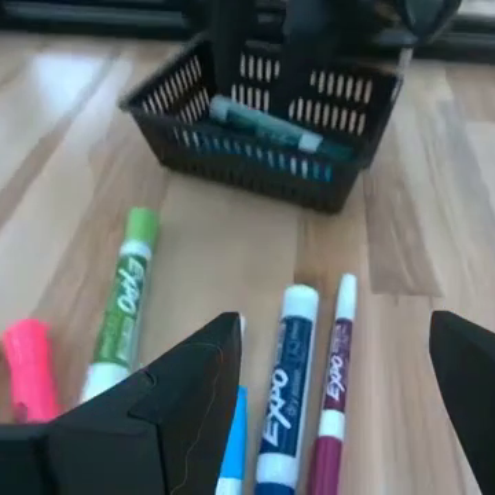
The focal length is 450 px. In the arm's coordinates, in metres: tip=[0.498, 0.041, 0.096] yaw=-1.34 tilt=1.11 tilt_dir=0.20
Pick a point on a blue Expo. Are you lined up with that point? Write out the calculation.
Blue Expo: at (290, 378)
Going straight down, the gripper lands at: (301, 457)
Error right in the picture ≈ -0.006 m
Error up in the picture ≈ 0.032 m
Picture right, in the arm's axes = (cos(yaw), sin(yaw)) = (cos(-1.34), sin(-1.34)) = (0.229, -0.973)
Picture up, in the arm's axes = (-sin(yaw), cos(yaw)) = (0.973, 0.229)
Move = error right × picture right + error up × picture up = -0.006 × (0.229, -0.973) + 0.032 × (0.973, 0.229) = (0.030, 0.013) m
Goal = tip + move = (0.498, 0.041) + (0.030, 0.013) = (0.528, 0.054) m
Length of the move = √(0.030² + 0.013²) = 0.033 m
Lined up (within 0.02 m)? 0.033 ≥ 0.02, so no
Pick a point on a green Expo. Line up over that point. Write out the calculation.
Green Expo: at (120, 301)
Going straight down, the gripper lands at: (301, 457)
Error right in the picture ≈ -0.089 m
Error up in the picture ≈ 0.068 m
Picture right, in the arm's axes = (cos(yaw), sin(yaw)) = (cos(-1.34), sin(-1.34)) = (0.229, -0.973)
Picture up, in the arm's axes = (-sin(yaw), cos(yaw)) = (0.973, 0.229)
Move = error right × picture right + error up × picture up = -0.089 × (0.229, -0.973) + 0.068 × (0.973, 0.229) = (0.046, 0.102) m
Goal = tip + move = (0.498, 0.041) + (0.046, 0.102) = (0.544, 0.143) m
Length of the move = √(0.046² + 0.102²) = 0.112 m
Lined up before moving (within 0.02 m)? 0.112 ≥ 0.02, so no
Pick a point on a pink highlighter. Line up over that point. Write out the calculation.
Pink highlighter: at (26, 369)
Going straight down, the gripper lands at: (301, 457)
Error right in the picture ≈ -0.120 m
Error up in the picture ≈ 0.033 m
Picture right, in the arm's axes = (cos(yaw), sin(yaw)) = (cos(-1.34), sin(-1.34)) = (0.229, -0.973)
Picture up, in the arm's axes = (-sin(yaw), cos(yaw)) = (0.973, 0.229)
Move = error right × picture right + error up × picture up = -0.120 × (0.229, -0.973) + 0.033 × (0.973, 0.229) = (0.005, 0.124) m
Goal = tip + move = (0.498, 0.041) + (0.005, 0.124) = (0.503, 0.165) m
Length of the move = √(0.005² + 0.124²) = 0.124 m
Lined up before moving (within 0.02 m)? 0.124 ≥ 0.02, so no
